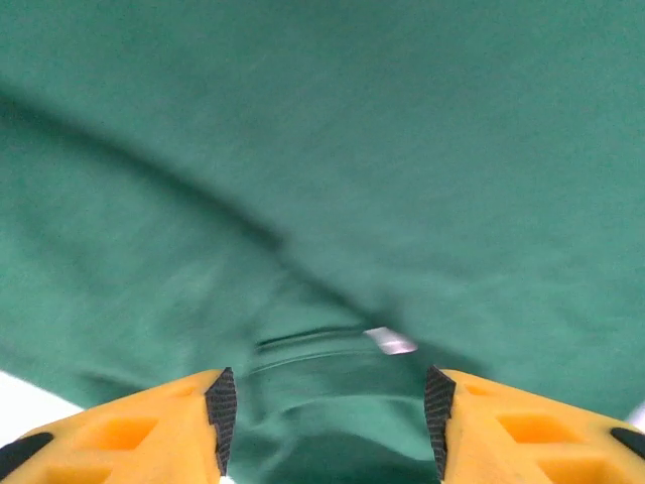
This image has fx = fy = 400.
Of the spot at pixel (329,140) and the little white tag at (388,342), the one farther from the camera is the little white tag at (388,342).
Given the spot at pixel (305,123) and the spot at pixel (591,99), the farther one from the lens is the spot at pixel (591,99).
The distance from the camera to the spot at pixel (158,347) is 0.17 meters.
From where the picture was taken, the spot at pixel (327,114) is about 0.16 meters away.
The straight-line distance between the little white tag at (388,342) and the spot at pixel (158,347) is 0.11 meters.
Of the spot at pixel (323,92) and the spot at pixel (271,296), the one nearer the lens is the spot at pixel (323,92).
